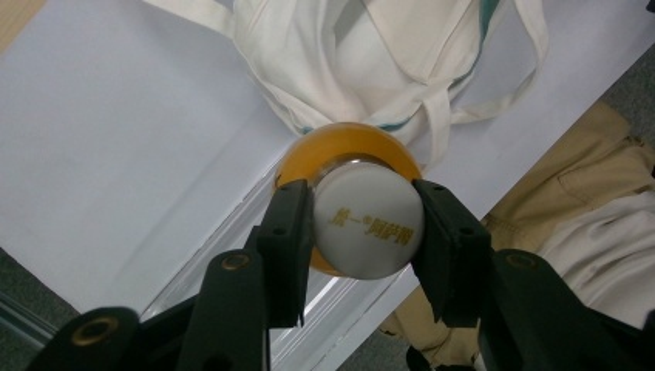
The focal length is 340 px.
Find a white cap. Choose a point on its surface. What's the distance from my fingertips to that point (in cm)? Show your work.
Where the fingertips would meet: at (356, 208), depth: about 11.4 cm
White cap: at (366, 200), depth: about 8.8 cm
Forward = object depth - fingertip depth = 8.8 - 11.4 = -2.6 cm
Right of the fingertips: about 0.1 cm
Down from the fingertips: about -0.4 cm
Straight-line distance = sqrt(forward^2 + right^2 + down^2) = sqrt((-2.6)^2 + 0.1^2 + (-0.4)^2) = 2.6 cm
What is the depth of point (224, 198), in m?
0.372
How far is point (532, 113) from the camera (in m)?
0.381
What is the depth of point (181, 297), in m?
0.381
